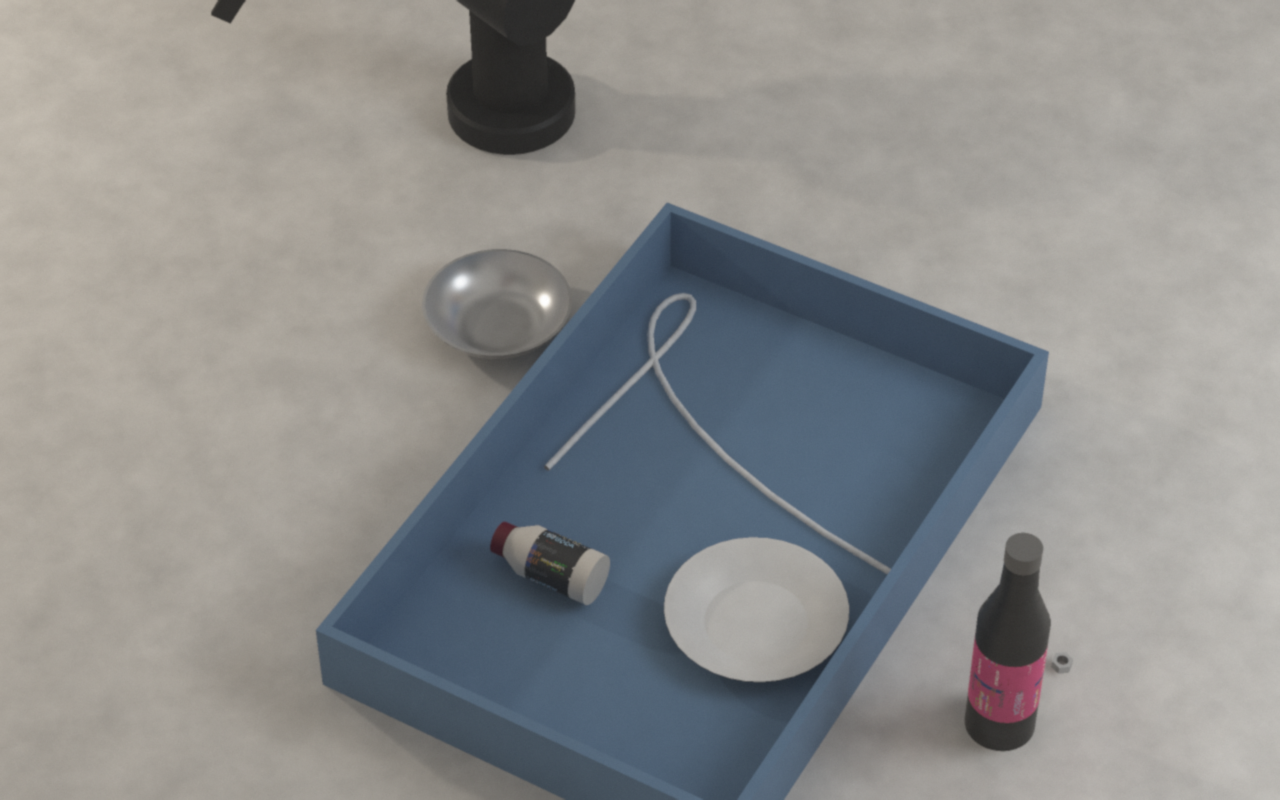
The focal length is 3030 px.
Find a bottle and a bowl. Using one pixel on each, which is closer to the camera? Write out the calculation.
Bottle: at (1009, 652), depth ≈ 245.2 cm
Bowl: at (497, 303), depth ≈ 290.6 cm
Compare the depths: 245.2 < 290.6
Closer to the camera: bottle
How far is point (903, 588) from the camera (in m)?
2.610
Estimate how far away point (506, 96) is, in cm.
302.9
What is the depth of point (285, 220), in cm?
299.1
